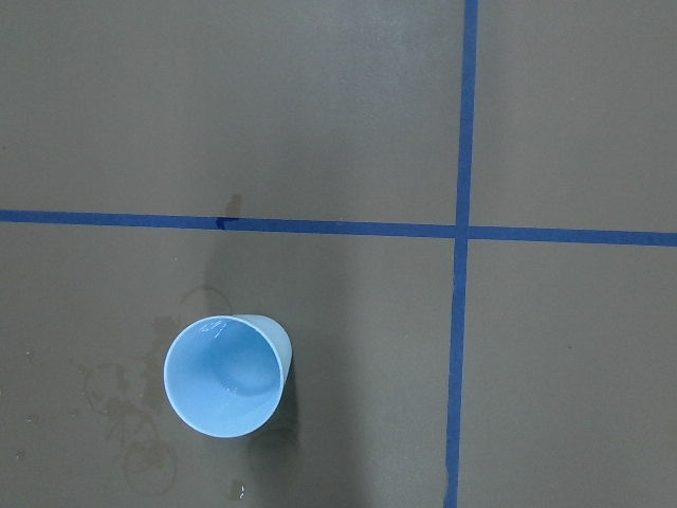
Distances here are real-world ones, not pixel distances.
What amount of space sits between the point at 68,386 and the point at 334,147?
0.293 meters

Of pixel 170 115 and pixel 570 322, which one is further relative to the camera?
pixel 170 115

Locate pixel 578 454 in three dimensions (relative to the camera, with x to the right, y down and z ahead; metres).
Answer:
(0.179, 0.151, 0.364)

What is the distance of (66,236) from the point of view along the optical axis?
0.401m

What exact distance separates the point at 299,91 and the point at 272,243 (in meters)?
0.122

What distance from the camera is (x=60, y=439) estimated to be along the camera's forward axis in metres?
0.402

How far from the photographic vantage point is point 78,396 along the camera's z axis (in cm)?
40.1

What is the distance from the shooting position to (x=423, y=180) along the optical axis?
1.229 feet

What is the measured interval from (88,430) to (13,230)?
0.582ft

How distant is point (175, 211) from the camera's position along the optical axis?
393 mm

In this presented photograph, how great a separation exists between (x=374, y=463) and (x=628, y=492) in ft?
0.620

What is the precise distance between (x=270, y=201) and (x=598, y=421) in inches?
11.78

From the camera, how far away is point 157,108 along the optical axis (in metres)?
0.394

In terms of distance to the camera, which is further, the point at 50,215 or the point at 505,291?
the point at 50,215

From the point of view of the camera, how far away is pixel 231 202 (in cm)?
38.9

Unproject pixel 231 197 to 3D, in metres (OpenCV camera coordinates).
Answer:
(-0.086, -0.044, 0.389)

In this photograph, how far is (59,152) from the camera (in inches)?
15.82

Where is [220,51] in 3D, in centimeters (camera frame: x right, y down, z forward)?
(-9.4, -16.0, 38.9)

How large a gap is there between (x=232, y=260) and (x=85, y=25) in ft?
0.753

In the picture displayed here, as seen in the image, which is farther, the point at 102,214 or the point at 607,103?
the point at 102,214

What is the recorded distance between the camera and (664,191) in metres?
0.358
